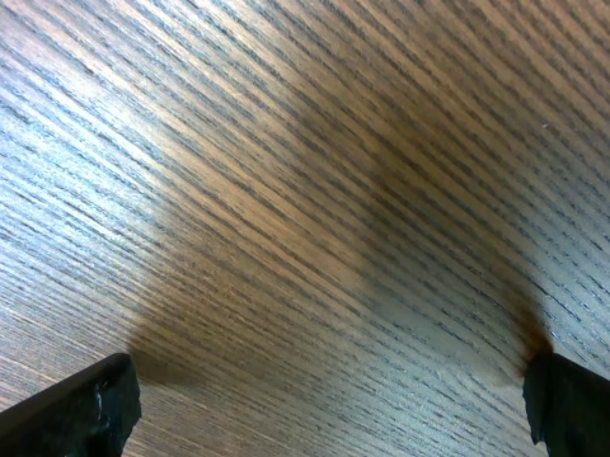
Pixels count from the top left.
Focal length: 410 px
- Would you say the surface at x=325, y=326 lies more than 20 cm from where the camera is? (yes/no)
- no
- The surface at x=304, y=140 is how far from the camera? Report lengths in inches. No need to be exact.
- Estimated at 3 in.
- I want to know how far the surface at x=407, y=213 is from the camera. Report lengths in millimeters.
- The surface at x=407, y=213 sits about 82 mm away.
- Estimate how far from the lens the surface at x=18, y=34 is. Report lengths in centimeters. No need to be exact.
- The camera is 7 cm from the surface at x=18, y=34.
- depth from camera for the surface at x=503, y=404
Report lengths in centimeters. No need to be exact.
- I'd say 10 cm.
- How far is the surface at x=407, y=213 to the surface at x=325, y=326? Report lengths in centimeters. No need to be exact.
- It's about 3 cm.
